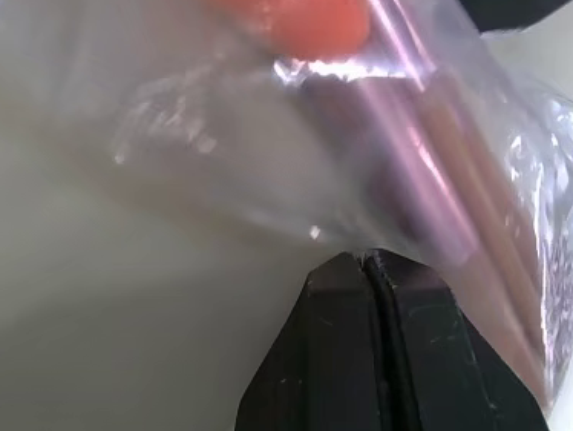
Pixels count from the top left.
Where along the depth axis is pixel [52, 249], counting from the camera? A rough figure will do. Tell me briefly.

It's about 75mm away.

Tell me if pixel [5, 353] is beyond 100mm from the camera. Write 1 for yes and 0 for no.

0

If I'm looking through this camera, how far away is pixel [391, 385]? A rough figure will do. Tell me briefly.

Close to 64mm.

